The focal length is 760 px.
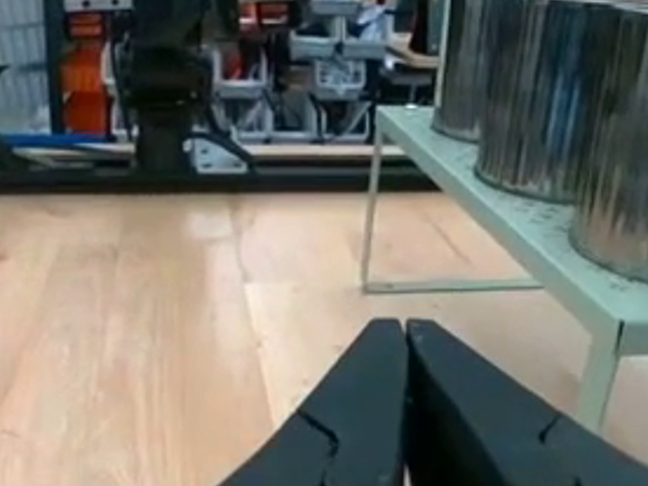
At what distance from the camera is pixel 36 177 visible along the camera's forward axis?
2.371 ft

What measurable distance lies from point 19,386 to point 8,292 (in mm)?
128

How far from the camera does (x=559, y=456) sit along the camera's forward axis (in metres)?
0.066

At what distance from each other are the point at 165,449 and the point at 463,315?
0.792 feet

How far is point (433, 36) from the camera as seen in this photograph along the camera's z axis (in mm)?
2351

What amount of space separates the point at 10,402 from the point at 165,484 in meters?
0.114

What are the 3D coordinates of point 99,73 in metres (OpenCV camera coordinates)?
(-0.785, -0.592, 2.642)

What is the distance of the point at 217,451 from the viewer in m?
0.383

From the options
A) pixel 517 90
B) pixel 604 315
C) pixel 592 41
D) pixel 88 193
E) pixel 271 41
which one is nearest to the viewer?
pixel 604 315

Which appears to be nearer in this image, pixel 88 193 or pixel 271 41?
pixel 88 193

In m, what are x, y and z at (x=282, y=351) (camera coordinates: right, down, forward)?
(-0.026, 0.067, 0.478)

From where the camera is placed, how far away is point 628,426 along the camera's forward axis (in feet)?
1.384

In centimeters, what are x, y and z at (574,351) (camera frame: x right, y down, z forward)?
(16.3, 7.0, 49.8)

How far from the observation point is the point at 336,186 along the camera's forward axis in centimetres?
78.4

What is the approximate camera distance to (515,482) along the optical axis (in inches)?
2.44

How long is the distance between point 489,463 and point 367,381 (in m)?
0.021

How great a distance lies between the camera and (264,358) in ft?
1.535

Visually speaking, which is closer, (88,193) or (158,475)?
(158,475)

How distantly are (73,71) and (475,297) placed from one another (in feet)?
7.818

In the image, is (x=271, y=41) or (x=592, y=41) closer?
(x=592, y=41)

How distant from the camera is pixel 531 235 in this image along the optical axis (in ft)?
0.968

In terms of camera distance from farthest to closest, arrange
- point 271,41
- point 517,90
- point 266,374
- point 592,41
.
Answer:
1. point 271,41
2. point 266,374
3. point 517,90
4. point 592,41

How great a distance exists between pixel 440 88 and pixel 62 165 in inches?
16.60
